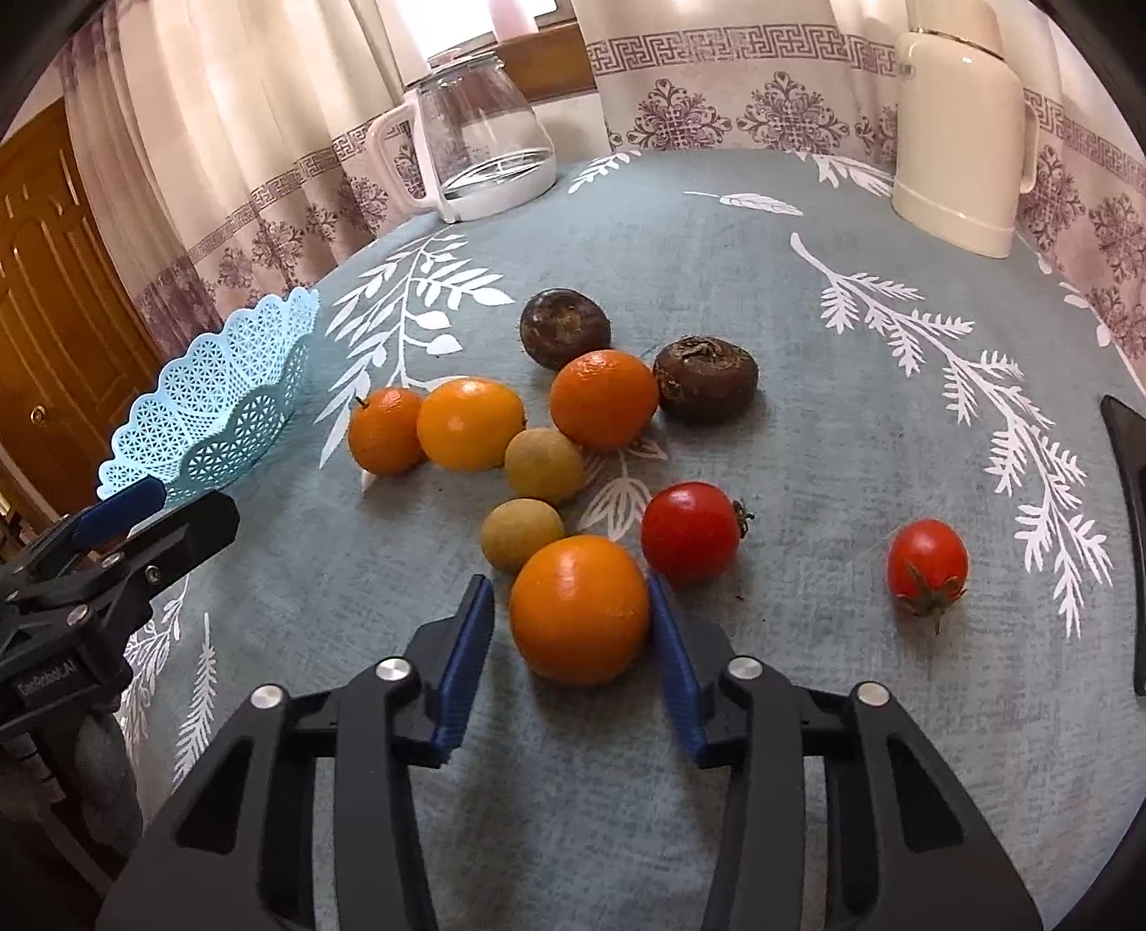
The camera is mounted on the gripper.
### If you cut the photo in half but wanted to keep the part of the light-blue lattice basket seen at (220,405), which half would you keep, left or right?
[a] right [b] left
b

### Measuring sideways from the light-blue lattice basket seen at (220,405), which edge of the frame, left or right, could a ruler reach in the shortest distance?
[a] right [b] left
b

